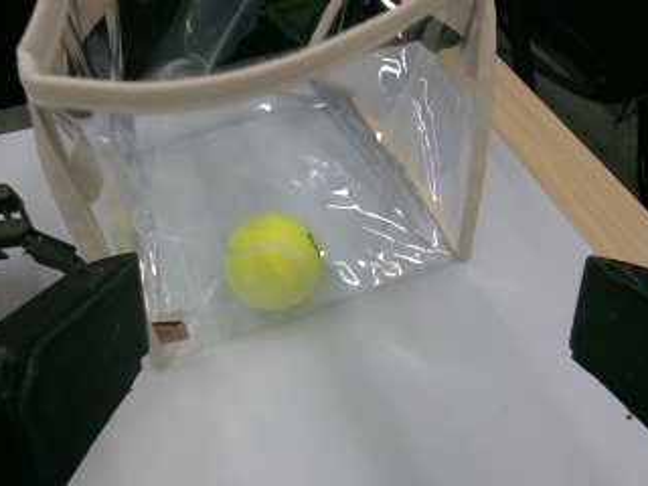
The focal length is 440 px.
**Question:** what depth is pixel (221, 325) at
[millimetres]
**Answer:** 318 mm

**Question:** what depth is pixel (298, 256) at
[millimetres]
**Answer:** 283 mm

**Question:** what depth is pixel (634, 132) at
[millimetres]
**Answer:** 1374 mm

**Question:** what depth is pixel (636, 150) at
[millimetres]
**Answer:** 1337 mm

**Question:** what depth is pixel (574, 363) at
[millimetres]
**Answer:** 312 mm

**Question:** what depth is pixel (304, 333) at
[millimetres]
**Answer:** 317 mm

